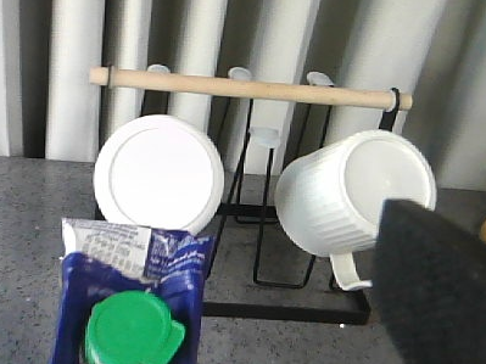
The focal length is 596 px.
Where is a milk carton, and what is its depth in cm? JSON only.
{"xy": [131, 326], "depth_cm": 21.5}
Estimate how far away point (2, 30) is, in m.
0.568
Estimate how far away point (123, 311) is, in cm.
22.1
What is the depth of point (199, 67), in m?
0.603
